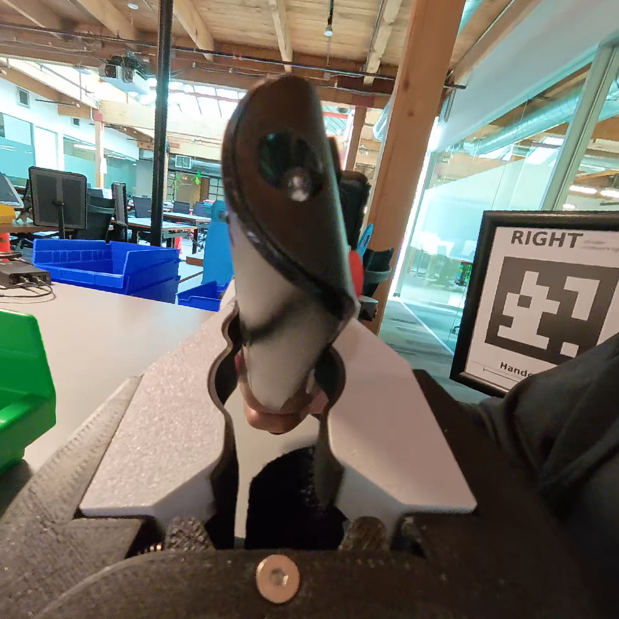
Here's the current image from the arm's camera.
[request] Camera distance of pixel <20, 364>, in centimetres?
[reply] The depth is 21.2 centimetres.
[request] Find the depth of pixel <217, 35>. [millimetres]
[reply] It's roughly 5080 millimetres from the lens.
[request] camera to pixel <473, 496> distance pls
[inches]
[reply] Pixel <473, 496> sits about 2.5 inches away.
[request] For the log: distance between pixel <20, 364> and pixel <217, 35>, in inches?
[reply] Somewhere around 245.6 inches.
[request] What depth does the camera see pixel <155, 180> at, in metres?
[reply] About 1.474 metres.
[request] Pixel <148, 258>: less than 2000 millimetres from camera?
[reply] yes
